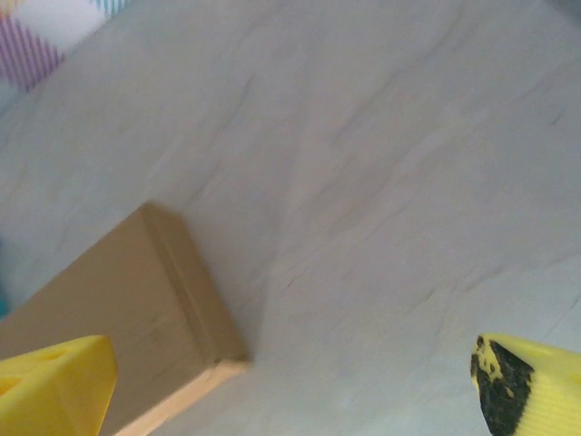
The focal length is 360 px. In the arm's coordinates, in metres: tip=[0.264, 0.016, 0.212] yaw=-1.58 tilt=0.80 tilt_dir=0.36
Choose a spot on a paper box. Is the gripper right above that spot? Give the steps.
Paper box: at (109, 300)
Where the gripper would land: (382, 329)
Gap right in the picture ~ -0.227 m
Gap up in the picture ~ 0.026 m
Picture right, in the arm's axes = (cos(yaw), sin(yaw)) = (cos(-1.58), sin(-1.58)) = (-0.009, -1.000)
Picture up, in the arm's axes = (-sin(yaw), cos(yaw)) = (1.000, -0.009)
Move = gap right * picture right + gap up * picture up = -0.227 * (-0.009, -1.000) + 0.026 * (1.000, -0.009) = (0.028, 0.227) m
Target = tip + move = (0.264, 0.016) + (0.028, 0.227) = (0.292, 0.243) m
Length of the move = sqrt(0.028**2 + 0.227**2) = 0.229 m
Lined up (within 0.02 m)? 0.229 >= 0.02, so no
